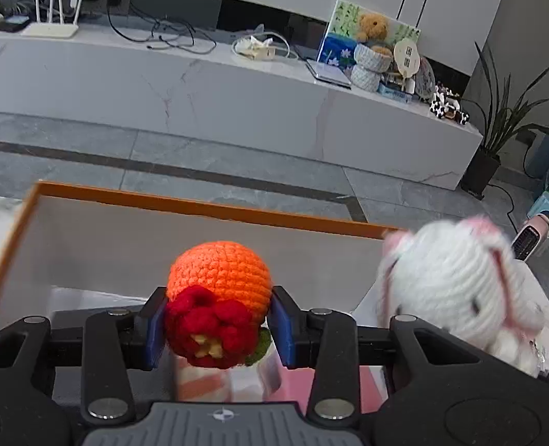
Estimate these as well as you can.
distance from camera to the spot at pixel (438, 373)?
71mm.

Does this frame include the orange-rimmed box? (yes/no)
Yes.

Length of the straight line joining the spot at pixel (63, 298) and the spot at pixel (213, 239)?
142mm.

Does the photo show a red flower? (yes/no)
Yes.

Give a pixel on a TV bench, and its distance along the optical axis in mm.
(168, 81), 1184mm

